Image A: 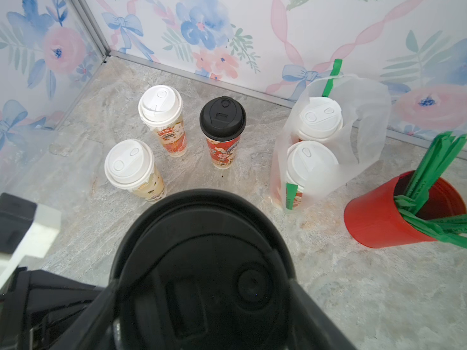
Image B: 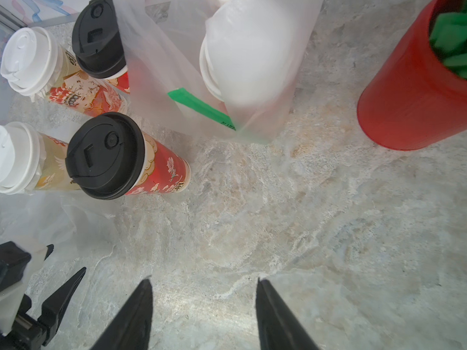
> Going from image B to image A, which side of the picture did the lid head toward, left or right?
Right.
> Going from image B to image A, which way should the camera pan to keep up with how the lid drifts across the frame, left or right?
Right.
